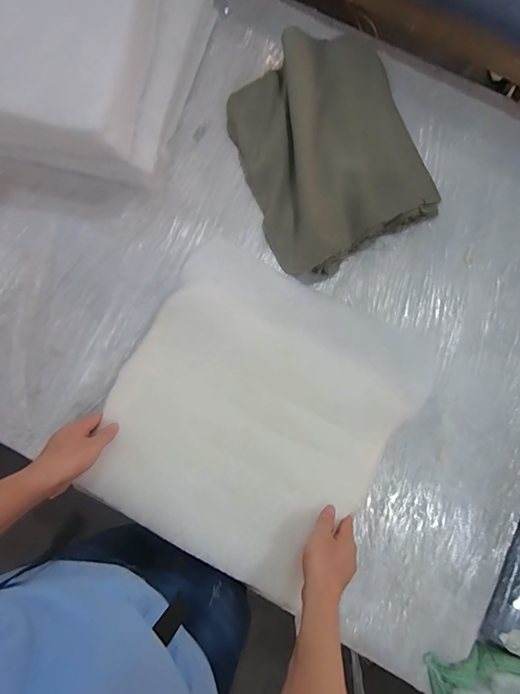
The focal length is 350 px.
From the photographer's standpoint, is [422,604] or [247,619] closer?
[247,619]

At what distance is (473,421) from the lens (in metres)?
0.67

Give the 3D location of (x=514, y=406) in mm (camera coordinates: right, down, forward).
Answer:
(493, 116, 684)

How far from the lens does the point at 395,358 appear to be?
0.68 metres

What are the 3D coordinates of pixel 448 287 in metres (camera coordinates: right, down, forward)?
(0.388, -0.122, 0.727)

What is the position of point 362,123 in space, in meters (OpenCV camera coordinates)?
(0.217, -0.475, 0.750)

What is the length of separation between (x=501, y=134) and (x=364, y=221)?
450 millimetres

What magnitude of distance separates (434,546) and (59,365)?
766 mm

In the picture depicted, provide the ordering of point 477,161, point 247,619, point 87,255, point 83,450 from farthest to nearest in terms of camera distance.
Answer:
point 477,161
point 87,255
point 247,619
point 83,450

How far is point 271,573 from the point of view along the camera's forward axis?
1.791 ft

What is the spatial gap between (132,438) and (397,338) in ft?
1.71

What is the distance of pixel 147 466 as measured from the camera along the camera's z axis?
0.58m

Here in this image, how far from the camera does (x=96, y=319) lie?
0.70 m

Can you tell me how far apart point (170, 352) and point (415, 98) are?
800mm

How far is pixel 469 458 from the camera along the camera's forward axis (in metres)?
0.66

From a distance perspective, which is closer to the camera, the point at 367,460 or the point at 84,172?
the point at 367,460

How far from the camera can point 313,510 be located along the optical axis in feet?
1.88

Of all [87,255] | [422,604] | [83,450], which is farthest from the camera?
[87,255]

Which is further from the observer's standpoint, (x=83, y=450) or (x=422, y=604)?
(x=422, y=604)

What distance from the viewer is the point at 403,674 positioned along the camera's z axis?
0.59 meters

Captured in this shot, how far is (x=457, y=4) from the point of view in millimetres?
777

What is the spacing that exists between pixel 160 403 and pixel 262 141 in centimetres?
59.4

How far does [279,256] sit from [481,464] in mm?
556
